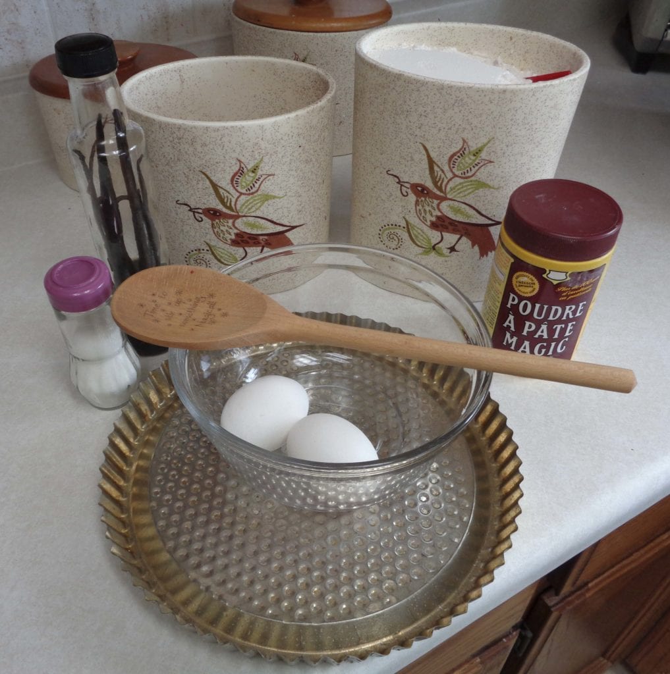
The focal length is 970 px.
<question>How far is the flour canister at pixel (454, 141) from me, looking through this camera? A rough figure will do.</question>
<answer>65 centimeters, roughly.</answer>
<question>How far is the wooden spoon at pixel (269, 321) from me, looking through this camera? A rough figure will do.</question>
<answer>61 centimeters, roughly.</answer>
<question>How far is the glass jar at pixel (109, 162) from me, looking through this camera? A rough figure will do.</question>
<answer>63 centimeters, roughly.</answer>
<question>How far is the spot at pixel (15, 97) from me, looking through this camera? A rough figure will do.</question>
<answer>84 centimeters, roughly.</answer>
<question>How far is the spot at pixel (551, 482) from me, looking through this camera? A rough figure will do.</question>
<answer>62 centimeters, roughly.</answer>
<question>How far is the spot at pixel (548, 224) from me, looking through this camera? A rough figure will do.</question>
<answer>62 centimeters, roughly.</answer>
